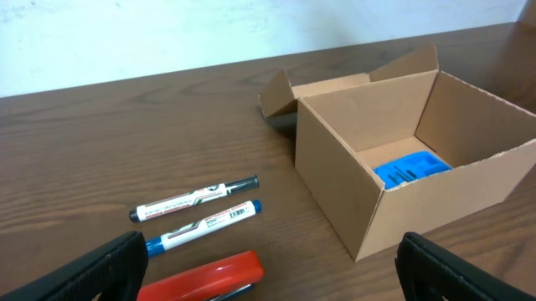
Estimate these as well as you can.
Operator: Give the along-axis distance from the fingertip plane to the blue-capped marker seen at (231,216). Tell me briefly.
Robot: That'd be 146 mm.
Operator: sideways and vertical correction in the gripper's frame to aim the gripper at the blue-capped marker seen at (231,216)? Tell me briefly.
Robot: Move 38 mm to the left and 107 mm down.
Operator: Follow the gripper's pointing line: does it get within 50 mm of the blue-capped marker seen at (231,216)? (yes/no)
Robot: no
